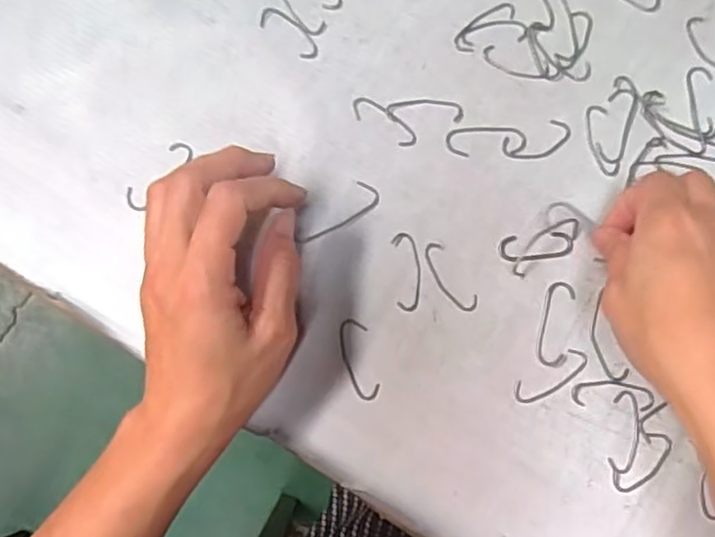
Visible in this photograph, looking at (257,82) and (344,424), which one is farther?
(257,82)

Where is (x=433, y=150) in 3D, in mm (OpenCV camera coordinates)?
(41, -63, 352)

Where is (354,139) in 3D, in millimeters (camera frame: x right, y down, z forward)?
(-2, -69, 353)

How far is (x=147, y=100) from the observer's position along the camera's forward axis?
1.165ft

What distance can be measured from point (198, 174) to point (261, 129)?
73 millimetres

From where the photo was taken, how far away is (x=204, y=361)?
0.28 metres

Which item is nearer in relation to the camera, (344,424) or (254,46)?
(344,424)

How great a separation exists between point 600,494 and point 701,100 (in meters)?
0.22

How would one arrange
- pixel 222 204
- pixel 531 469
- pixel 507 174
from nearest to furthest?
pixel 222 204 → pixel 531 469 → pixel 507 174

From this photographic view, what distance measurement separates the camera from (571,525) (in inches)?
12.28

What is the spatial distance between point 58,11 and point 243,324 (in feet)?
0.72

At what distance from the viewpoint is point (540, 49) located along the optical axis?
0.36 metres

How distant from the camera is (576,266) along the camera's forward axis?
1.116 ft

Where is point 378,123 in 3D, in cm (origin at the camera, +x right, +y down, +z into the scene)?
(1.1, -7.8, 35.5)

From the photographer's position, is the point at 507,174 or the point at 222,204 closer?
the point at 222,204

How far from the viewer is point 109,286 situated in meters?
0.34

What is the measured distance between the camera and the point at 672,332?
0.25 metres

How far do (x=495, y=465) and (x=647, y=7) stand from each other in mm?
268

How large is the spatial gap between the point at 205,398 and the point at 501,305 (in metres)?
0.15

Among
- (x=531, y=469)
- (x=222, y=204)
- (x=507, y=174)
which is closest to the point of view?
(x=222, y=204)

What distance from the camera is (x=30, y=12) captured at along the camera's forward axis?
373 millimetres

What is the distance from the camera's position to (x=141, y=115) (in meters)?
0.35

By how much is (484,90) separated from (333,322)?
152mm
